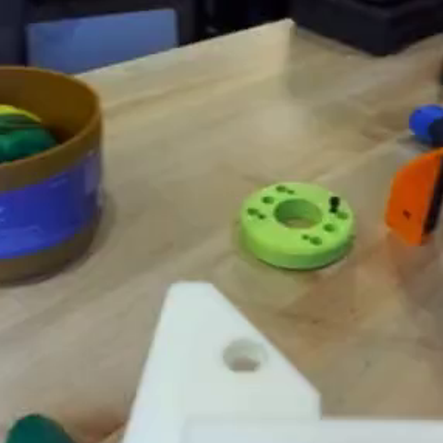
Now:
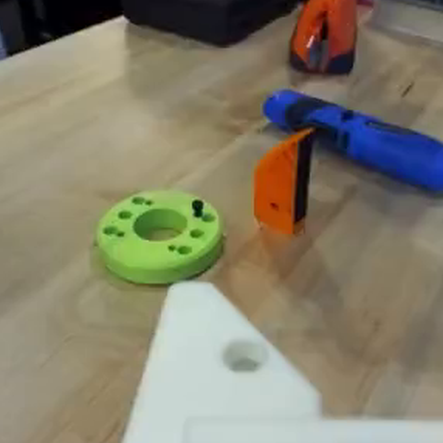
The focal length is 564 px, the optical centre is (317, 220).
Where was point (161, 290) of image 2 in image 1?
[289, 274]
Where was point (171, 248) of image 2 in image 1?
[304, 237]
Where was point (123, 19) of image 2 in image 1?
[289, 21]
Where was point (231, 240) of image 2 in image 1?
[359, 240]
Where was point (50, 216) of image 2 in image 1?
[202, 190]
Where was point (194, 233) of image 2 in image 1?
[327, 227]
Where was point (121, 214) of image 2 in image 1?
[265, 199]
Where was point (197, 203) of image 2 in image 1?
[334, 200]
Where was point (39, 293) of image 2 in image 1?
[185, 256]
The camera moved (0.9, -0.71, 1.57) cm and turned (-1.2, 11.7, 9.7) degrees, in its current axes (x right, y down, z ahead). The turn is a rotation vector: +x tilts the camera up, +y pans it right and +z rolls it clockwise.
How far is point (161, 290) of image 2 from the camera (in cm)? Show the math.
Match in image 1: (289, 274)
Lens distortion: small
Corrected for the turn = (289, 274) rotated by (1.2, -11.7, -9.7) degrees = (180, 278)
Shift in x = 180 - 161 = 19 px
Pixels from centre = 180 - 317 = -137 px
Depth = (focal length * move right - pixels from centre * move ahead) / shift = (564 * 0.9 - (-137) * 1.57) / 19 = (507.6 - (-215.09)) / 19 = 722.69 / 19 = 38.0 cm
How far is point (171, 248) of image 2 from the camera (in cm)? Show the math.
Match in image 1: (304, 237)
Lens distortion: small
Corrected for the turn = (304, 237) rotated by (1.2, -11.7, -9.7) degrees = (189, 237)
Shift in x = 189 - 171 = 18 px
Pixels from centre = 189 - 317 = -128 px
Depth = (focal length * move right - pixels from centre * move ahead) / shift = (564 * 0.9 - (-128) * 1.57) / 18 = (507.6 - (-200.96)) / 18 = 708.56 / 18 = 39.4 cm
